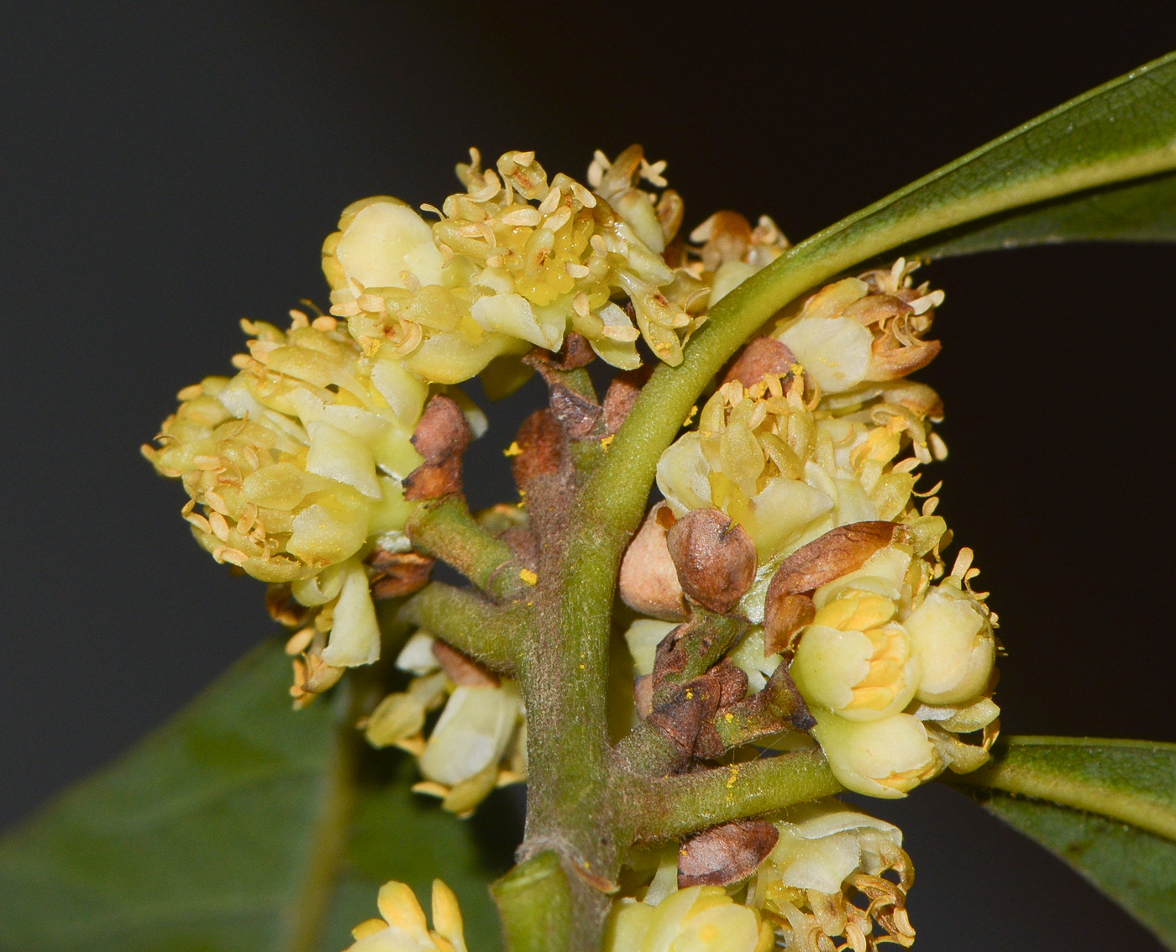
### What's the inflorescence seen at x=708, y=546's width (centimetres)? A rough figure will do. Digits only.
3

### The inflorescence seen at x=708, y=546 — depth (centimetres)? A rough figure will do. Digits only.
5

